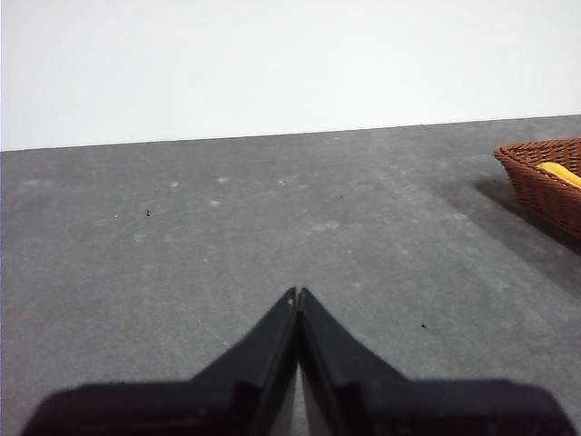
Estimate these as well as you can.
Prompt: Quick one: the spot at pixel 179,84 or the basket at 545,181, which is farther out from the camera?
(A) the spot at pixel 179,84
(B) the basket at 545,181
Response: A

Prompt: depth check: the spot at pixel 44,297 vs the corn at 560,171, which is farther
(A) the spot at pixel 44,297
(B) the corn at 560,171
Response: B

Prompt: From the camera, how far is the spot at pixel 329,138?
(A) 74.5 centimeters
(B) 161.9 centimeters
Response: A

